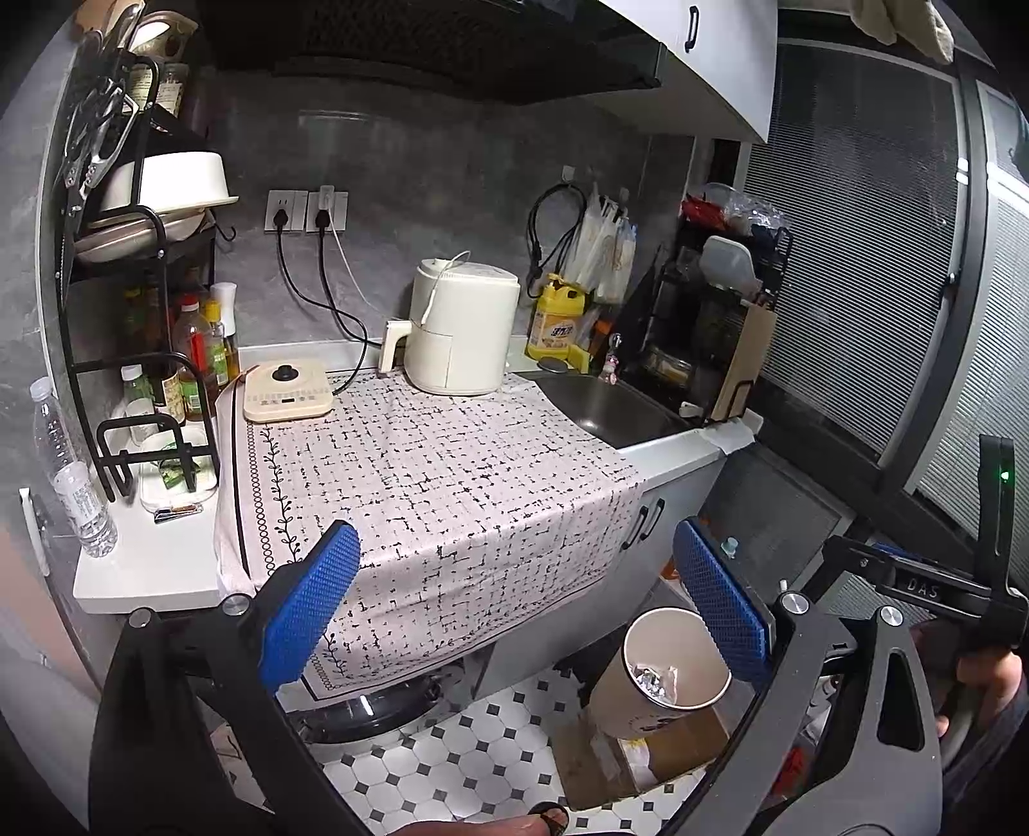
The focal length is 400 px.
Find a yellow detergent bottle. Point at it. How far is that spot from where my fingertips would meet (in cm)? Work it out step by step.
Where the fingertips would meet: at (512, 515), depth ≈ 13.1 cm
Yellow detergent bottle: at (563, 303), depth ≈ 104.4 cm
Ahead = object depth - fingertip depth = 104.4 - 13.1 = 91.3 cm
Right of the fingertips ≈ 13.5 cm
Down from the fingertips ≈ -33.1 cm
Straight-line distance = sqrt(ahead^2 + right^2 + down^2) = sqrt(91.3^2 + 13.5^2 + (-33.1)^2) = 98.0 cm
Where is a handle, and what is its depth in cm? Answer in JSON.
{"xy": [398, 329], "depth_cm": 76.3}
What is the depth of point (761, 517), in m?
0.989
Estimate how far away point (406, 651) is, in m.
0.491
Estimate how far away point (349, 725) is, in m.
0.594
